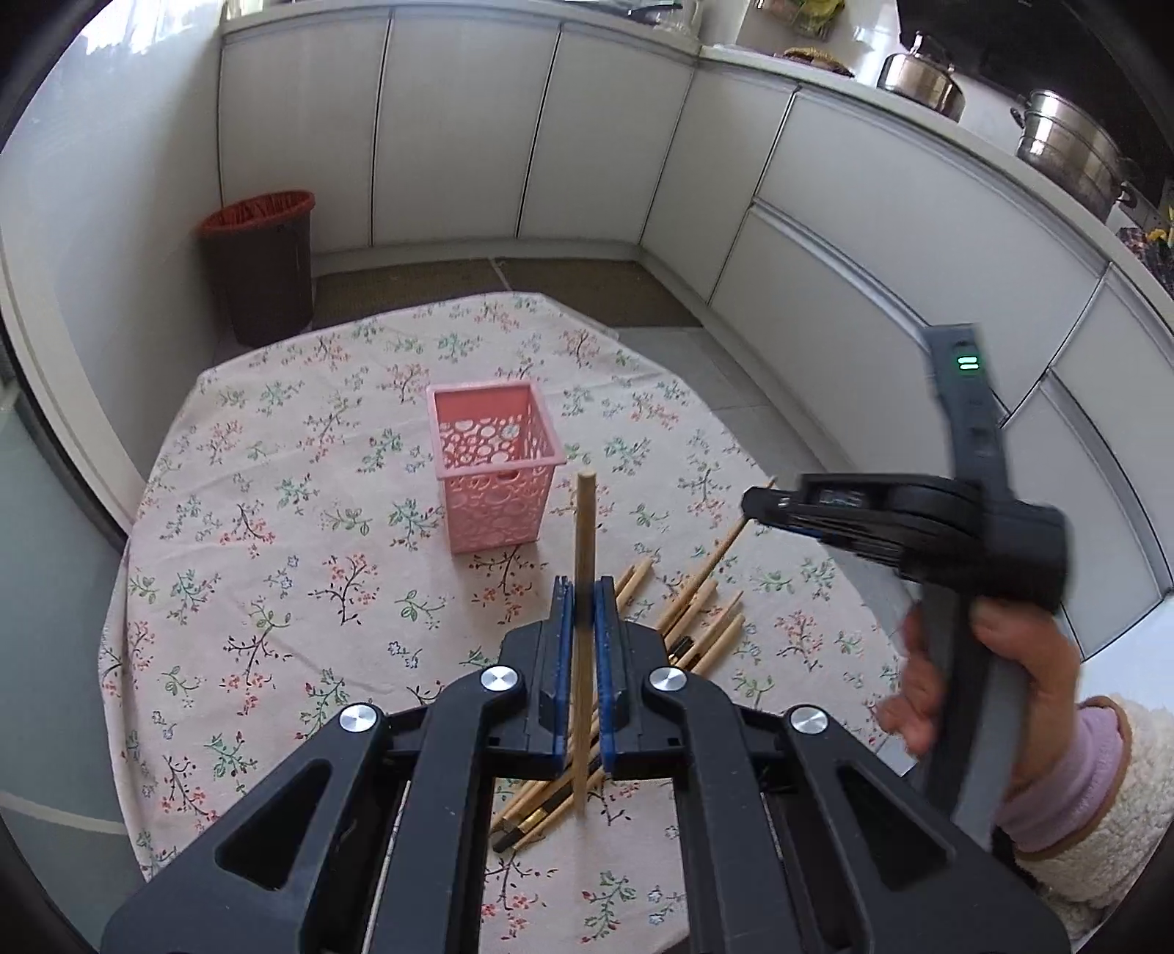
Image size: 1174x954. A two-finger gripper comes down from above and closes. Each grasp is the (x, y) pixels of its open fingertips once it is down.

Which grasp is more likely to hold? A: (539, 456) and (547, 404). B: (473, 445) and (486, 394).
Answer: B

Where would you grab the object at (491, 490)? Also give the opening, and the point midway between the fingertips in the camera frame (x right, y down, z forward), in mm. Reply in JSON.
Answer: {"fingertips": [[426, 492], [564, 488]], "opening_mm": 90, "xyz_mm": [-57, 6, 284]}

